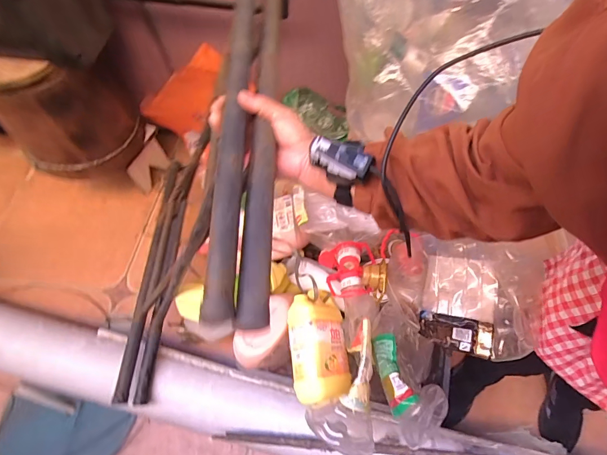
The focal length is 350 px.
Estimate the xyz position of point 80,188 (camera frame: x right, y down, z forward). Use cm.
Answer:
(-75.8, -13.4, 131.6)

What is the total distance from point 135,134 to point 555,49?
116.0 centimetres

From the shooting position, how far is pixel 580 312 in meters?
0.495

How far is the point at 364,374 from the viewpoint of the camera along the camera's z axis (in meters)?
0.559

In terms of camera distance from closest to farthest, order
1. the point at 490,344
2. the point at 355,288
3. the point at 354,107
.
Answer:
the point at 490,344 < the point at 355,288 < the point at 354,107

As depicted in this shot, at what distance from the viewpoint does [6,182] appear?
139.8cm

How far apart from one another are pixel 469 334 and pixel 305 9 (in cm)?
82.5

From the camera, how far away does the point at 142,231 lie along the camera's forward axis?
1.272 m

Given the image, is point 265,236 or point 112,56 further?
point 112,56

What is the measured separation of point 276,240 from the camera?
82.1 cm

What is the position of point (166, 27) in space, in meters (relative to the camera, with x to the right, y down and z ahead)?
(-0.354, -0.530, 0.978)

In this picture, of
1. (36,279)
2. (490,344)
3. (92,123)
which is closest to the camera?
(490,344)

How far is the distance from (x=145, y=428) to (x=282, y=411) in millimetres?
423

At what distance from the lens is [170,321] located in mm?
1087

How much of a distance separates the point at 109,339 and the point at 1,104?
0.628 metres

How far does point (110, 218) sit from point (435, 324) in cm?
117.8

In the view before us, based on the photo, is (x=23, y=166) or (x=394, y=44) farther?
(x=23, y=166)

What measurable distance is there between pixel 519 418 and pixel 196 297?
0.964m

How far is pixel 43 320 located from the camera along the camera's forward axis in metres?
1.042

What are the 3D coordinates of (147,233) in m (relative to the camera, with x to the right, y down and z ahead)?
(-0.521, 0.020, 1.272)

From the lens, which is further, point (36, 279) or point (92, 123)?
point (36, 279)

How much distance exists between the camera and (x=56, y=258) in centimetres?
128.6

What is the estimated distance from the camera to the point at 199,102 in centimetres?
116.7
